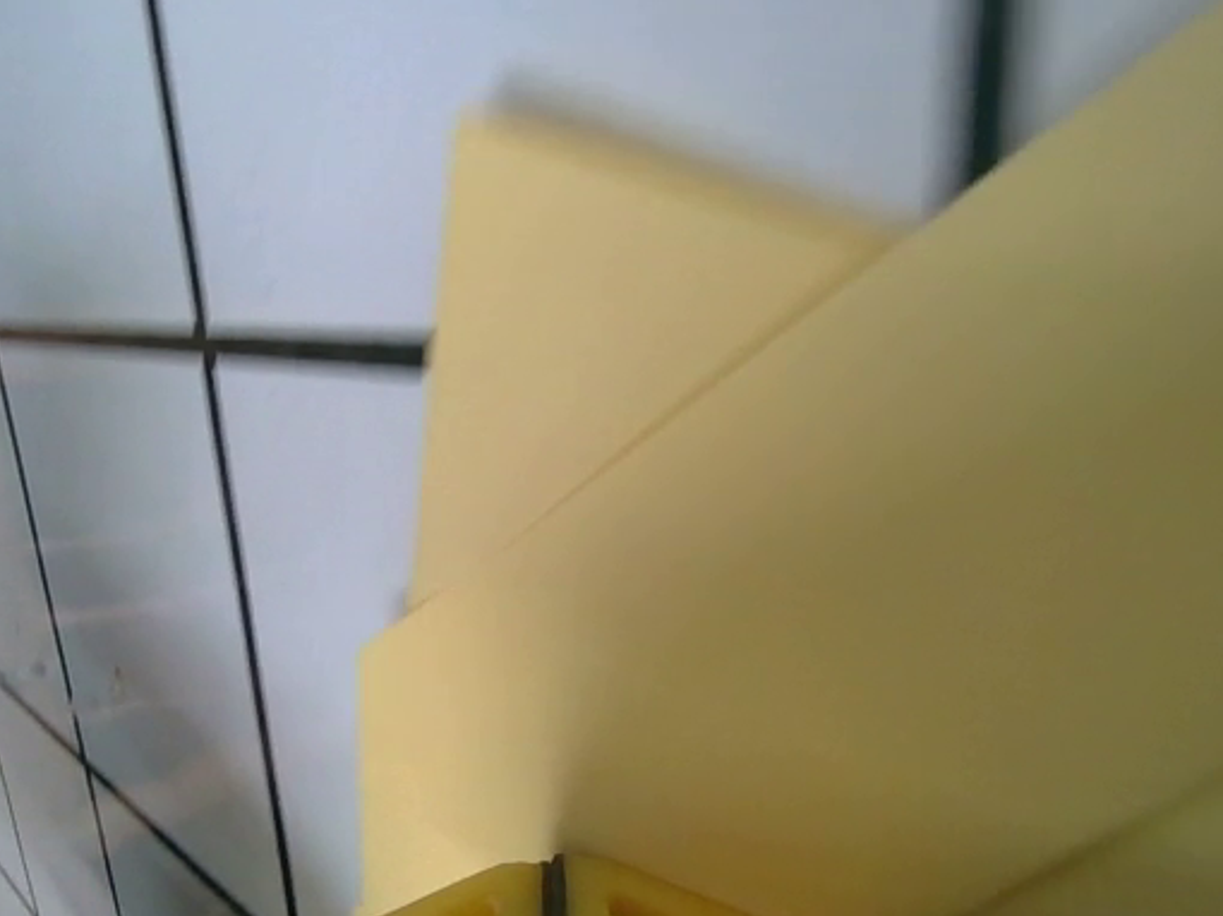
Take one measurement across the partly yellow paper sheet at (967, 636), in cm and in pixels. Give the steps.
Physical size: about 3.6 cm
Endpoints: (758, 355), (1110, 828)
Size in the image = sqrt((1110 - 758)^2 + (828 - 355)^2) = 590 px
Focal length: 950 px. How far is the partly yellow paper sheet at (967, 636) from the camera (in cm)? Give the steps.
Depth = focal length * physical size / size in the image = 950 * 3.6 / 590 = 5.8 cm
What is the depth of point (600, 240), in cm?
7.1
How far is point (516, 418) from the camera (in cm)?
8.3
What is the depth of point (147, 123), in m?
0.121
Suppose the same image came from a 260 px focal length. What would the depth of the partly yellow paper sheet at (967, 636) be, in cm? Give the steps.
Depth = focal length * physical size / size in the image = 260 * 3.6 / 590 = 1.6 cm
